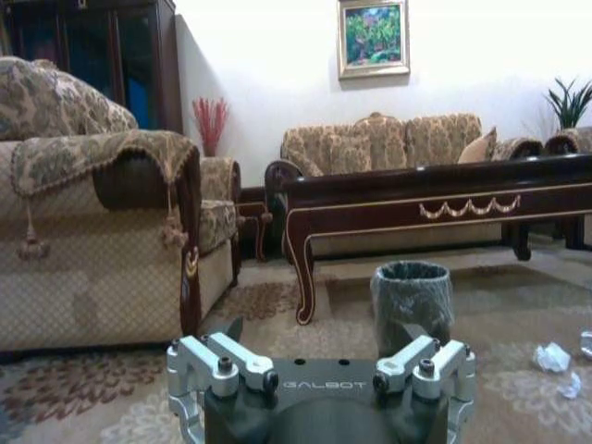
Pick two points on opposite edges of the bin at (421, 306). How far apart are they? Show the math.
True span ≈ 22.1 cm
Opposite edges: (373, 311), (452, 303)
Span in pixels = √((452 − 373)² + (311 − 303)²) = 79 px
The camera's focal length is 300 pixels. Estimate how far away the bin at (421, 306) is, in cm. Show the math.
Distance = focal length × true span ÷ span in pixels = 300 × 22.1 ÷ 79 = 83.9 cm
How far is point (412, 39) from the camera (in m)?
3.233
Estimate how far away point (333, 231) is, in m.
1.337
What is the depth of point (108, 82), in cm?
300.1
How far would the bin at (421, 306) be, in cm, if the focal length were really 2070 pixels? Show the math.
Distance = focal length × true span ÷ span in pixels = 2070 × 22.1 ÷ 79 = 579.1 cm
